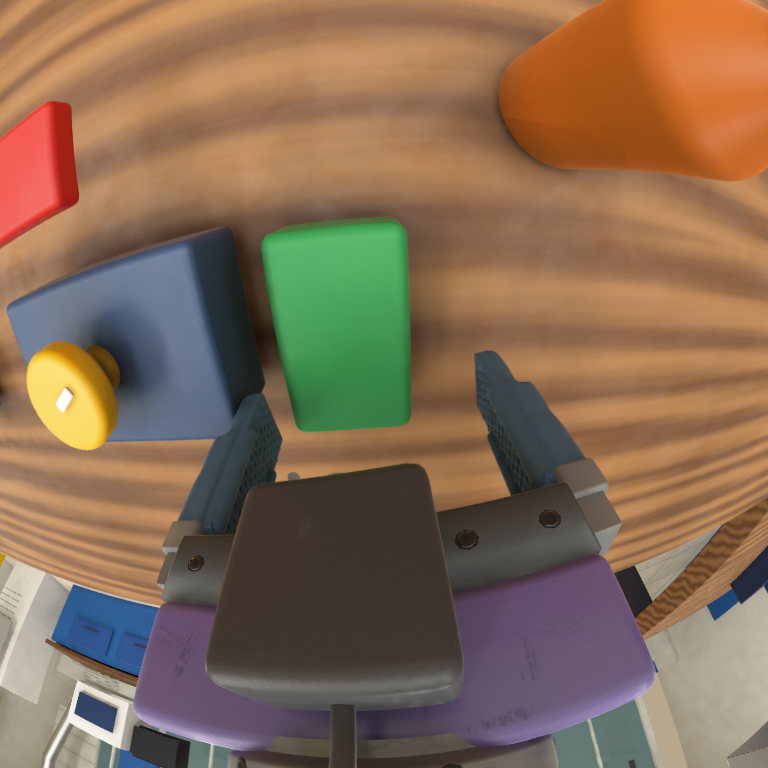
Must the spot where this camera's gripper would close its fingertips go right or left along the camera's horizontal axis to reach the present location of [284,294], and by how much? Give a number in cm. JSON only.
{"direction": "left", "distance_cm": 3.5}

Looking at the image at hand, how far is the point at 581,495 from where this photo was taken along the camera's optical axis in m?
0.075

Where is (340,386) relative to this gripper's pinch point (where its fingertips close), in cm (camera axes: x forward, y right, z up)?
(0.3, -1.5, 0.6)

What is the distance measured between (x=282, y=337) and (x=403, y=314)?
53 mm

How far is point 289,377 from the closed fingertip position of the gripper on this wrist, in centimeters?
3.9

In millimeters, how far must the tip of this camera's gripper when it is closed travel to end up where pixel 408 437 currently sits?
81

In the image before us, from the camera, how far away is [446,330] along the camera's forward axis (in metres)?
0.193

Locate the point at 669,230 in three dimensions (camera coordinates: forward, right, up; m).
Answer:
(0.160, 0.185, 0.099)

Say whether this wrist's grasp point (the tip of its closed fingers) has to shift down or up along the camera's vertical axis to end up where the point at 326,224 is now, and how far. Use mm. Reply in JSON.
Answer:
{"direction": "up", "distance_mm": 73}

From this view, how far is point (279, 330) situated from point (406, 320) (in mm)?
55

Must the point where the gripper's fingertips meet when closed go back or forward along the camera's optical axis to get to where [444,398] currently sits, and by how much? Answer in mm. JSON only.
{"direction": "forward", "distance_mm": 58}

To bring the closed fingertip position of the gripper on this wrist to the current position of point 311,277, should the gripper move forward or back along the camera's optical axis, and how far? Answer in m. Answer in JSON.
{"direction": "back", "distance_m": 0.024}

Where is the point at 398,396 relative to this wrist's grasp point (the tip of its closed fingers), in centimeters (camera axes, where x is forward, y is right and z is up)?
(0.8, 1.2, 0.1)

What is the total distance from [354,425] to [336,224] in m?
0.095

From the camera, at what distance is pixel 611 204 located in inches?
6.08

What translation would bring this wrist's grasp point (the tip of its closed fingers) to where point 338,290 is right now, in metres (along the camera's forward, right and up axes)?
(-0.020, -0.013, 0.044)

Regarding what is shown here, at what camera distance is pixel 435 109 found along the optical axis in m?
0.131

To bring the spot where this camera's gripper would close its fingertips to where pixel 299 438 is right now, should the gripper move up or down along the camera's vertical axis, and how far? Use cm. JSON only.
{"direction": "down", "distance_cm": 2.9}

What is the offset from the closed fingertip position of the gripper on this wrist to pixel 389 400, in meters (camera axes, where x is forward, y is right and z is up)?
(0.009, 0.008, -0.001)

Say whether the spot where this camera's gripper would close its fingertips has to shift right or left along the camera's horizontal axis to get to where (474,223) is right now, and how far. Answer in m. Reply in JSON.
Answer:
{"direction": "right", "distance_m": 0.051}
